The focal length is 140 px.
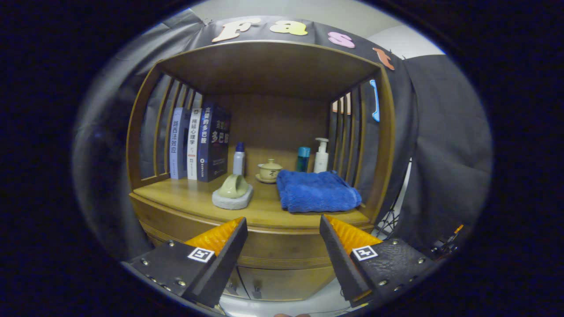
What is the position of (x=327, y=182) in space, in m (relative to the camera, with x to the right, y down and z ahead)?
(0.102, 0.052, 0.344)

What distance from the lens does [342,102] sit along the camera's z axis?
439 millimetres

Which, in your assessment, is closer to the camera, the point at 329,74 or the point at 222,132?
the point at 329,74

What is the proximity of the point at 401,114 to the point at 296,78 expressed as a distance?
71.0 cm

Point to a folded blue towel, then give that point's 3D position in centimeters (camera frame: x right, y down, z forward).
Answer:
(316,190), at (6.2, 6.0, 28.1)

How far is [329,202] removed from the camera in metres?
0.262

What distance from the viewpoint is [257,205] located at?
290 mm

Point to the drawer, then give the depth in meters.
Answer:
[282, 253], 0.213 meters

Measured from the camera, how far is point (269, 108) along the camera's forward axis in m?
0.538

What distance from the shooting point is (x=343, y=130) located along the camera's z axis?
0.414 metres

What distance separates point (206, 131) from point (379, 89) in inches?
18.43

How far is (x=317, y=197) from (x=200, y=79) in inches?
20.90

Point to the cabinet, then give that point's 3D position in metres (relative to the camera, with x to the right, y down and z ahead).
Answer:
[264,246], at (-0.037, 0.163, 0.209)

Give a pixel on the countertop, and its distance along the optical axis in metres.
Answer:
(194, 196), 0.280 metres

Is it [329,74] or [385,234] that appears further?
[385,234]

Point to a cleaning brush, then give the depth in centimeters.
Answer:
(232,199), 25.8 centimeters

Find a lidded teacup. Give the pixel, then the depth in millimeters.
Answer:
[269, 171], 447 millimeters

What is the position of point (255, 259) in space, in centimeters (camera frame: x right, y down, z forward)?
(-5.7, 20.4, 21.0)

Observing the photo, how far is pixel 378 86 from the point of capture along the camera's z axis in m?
0.219

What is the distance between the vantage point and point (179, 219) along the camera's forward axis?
0.638ft

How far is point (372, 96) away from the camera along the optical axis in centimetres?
59.2

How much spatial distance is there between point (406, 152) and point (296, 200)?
0.818 m

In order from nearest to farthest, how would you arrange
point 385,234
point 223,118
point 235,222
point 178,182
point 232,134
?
point 235,222, point 178,182, point 223,118, point 232,134, point 385,234
